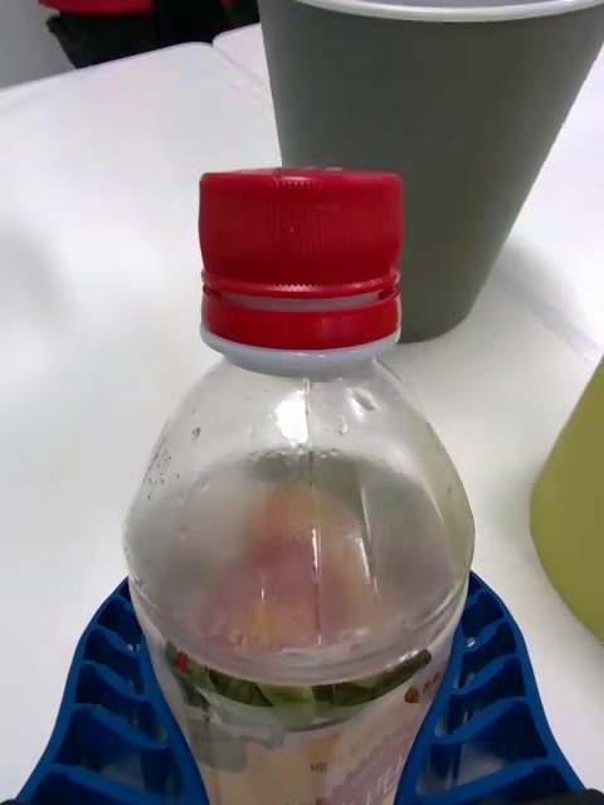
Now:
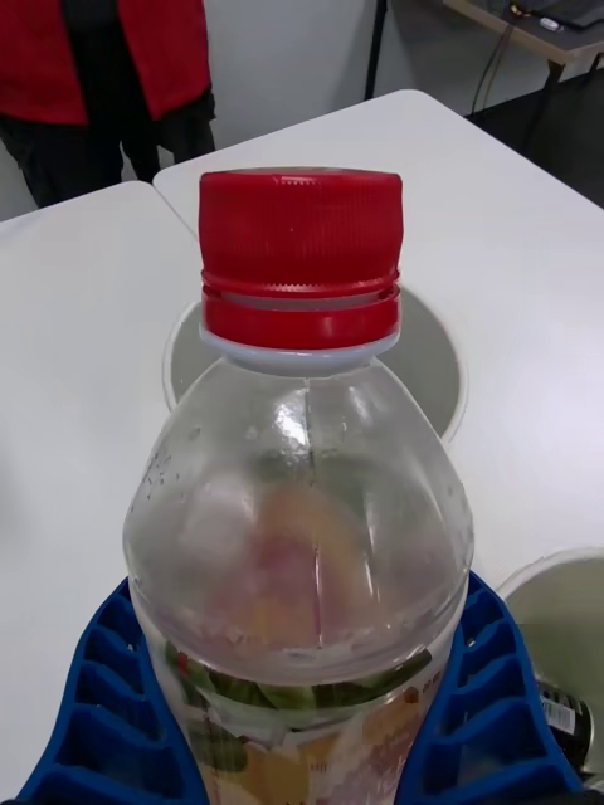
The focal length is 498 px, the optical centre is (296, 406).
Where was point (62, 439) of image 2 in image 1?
[113, 237]
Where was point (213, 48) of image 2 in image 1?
out of view
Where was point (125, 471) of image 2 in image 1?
[182, 262]
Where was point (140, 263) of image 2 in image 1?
[200, 102]
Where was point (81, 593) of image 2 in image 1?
[129, 364]
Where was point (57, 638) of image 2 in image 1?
[100, 404]
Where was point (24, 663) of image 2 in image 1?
[61, 425]
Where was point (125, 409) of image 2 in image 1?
[183, 213]
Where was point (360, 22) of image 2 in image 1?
out of view
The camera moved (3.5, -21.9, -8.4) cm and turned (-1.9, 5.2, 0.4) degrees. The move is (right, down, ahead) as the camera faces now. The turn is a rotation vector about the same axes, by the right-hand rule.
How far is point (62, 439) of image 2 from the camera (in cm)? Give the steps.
Match in image 1: (113, 237)
Lens distortion: small
With the camera's turn undone = (113, 237) rotated by (1.9, -5.2, -0.4) degrees = (56, 213)
Shift in y = 213 - 439 = -226 px
Pixels from centre = 213 - 406 = -193 px
Depth = (focal length * move down - pixels from centre * move ahead) / shift = (498 * (-21.9) - (-193) * (-8.4)) / (-226) = (-10906.2 - 1621.2) / (-226) = -12527.4 / (-226) = 55.4 cm
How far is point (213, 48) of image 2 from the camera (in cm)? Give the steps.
Match in image 1: out of view, so can't triangulate
Depth: about 153.8 cm
